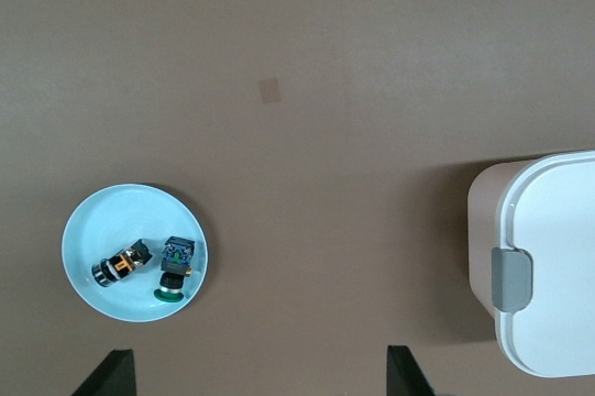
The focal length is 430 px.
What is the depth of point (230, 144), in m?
0.536
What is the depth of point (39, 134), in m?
0.529
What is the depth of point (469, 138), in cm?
54.1
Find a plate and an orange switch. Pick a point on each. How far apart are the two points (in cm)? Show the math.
Plate: pixel (112, 220), depth ~ 54.9 cm
Orange switch: pixel (120, 267), depth ~ 52.5 cm
Difference in the image plane ~ 6.0 cm
Depth difference = 54.9 - 52.5 = 2.4 cm
Straight-line distance = sqrt(difference in the image plane**2 + depth difference**2) = sqrt(6.0**2 + 2.4**2) = 6.5 cm
